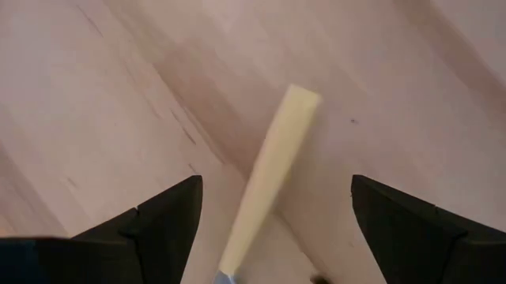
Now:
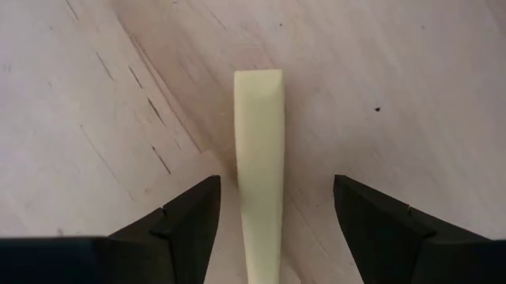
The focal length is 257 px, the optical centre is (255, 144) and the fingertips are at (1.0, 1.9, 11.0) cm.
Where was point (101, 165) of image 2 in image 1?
[153, 181]
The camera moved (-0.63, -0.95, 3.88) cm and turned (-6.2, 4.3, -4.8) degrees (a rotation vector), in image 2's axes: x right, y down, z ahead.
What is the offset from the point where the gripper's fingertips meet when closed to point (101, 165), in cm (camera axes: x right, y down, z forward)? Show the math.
Same point in image 1: (153, 181)
Lens distortion: small
With the camera's turn undone = (153, 181) rotated by (6.2, -4.3, 4.8) degrees = (129, 144)
Disparity in x = 129 - 101 = 28 px
Pixels from centre = 129 - 255 = -126 px
Depth = (focal length * move right - pixels from centre * move ahead) / disparity = (257 * (-0.63) - (-126) * 3.88) / 28 = (-161.91 - (-488.88)) / 28 = 326.97 / 28 = 11.7 cm
Right of the camera = (x - centre x) * depth / focal length = (101 - 255) * 11.7 / 257 = -7.0 cm
Down from the camera = (y - centre y) * depth / focal length = (165 - 144) * 11.7 / 257 = 1.0 cm
From the fingertips = (right, down, depth) - fingertips = (-7.0, 1.0, 11.7) - (1.0, 1.9, 11.0) = (-8.0, -0.9, 0.7) cm
Would the fingertips close on that exact spot? no
